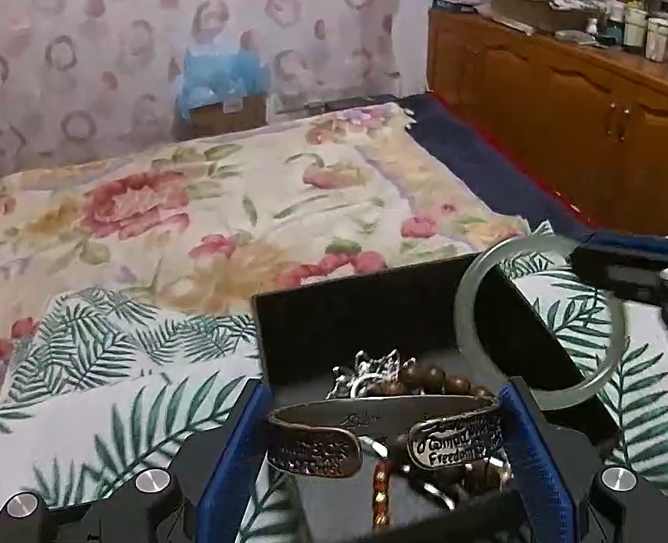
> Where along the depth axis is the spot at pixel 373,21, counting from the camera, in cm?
I'd say 188.8 cm.
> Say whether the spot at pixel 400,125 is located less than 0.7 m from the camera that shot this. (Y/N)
N
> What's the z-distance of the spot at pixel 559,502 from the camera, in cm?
Close to 6.7 cm.
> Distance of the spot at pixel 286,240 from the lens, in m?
Depth: 0.863 m.
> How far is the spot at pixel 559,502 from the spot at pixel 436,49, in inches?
Around 90.4 in, point to point.
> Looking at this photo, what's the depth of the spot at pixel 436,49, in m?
Its depth is about 2.039 m.
